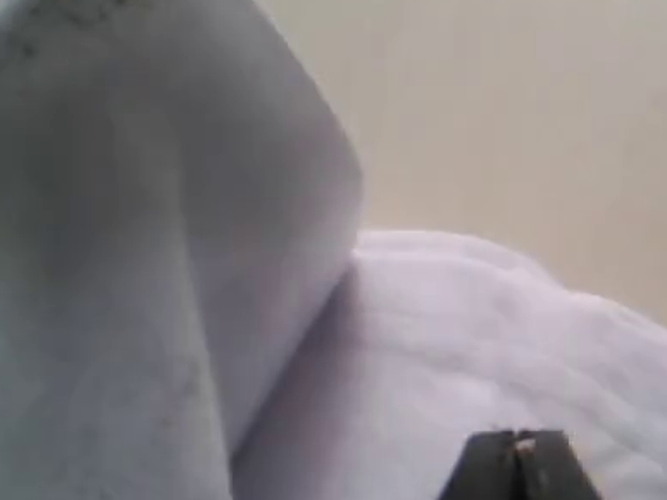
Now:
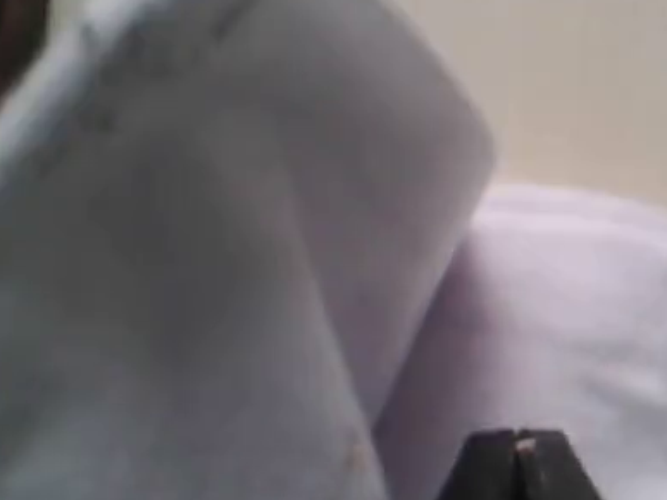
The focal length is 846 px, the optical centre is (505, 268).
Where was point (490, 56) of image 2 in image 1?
[389, 124]
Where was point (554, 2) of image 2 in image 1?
[445, 87]
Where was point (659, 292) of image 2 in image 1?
[497, 318]
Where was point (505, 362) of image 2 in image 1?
[358, 368]
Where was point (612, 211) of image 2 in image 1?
[468, 250]
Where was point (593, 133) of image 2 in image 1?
[463, 189]
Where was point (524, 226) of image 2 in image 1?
[393, 257]
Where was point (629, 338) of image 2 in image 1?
[466, 354]
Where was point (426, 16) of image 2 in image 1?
[343, 90]
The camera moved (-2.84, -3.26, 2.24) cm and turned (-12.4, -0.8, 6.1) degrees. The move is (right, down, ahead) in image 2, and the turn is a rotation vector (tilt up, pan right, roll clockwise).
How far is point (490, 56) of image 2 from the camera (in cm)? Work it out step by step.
Match in image 1: (389, 124)
Lens distortion: small
With the camera's turn undone = (389, 124) rotated by (12.4, 0.8, -6.1) degrees = (369, -60)
Shift in x = 369 - 490 = -121 px
Pixels from centre = 369 - 505 = -136 px
Depth = (focal length * move right - pixels from centre * move ahead) / shift = (846 * (-2.84) - (-136) * 2.24) / (-121) = (-2402.64 - (-304.64)) / (-121) = -2098 / (-121) = 17.3 cm
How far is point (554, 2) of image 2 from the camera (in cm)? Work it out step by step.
Match in image 1: (445, 87)
Lens distortion: small
With the camera's turn undone = (445, 87) rotated by (12.4, 0.8, -6.1) degrees = (422, -109)
Shift in x = 422 - 554 = -132 px
Pixels from centre = 422 - 505 = -83 px
Depth = (focal length * move right - pixels from centre * move ahead) / shift = (846 * (-2.84) - (-83) * 2.24) / (-132) = (-2402.64 - (-185.92)) / (-132) = -2216.72 / (-132) = 16.8 cm
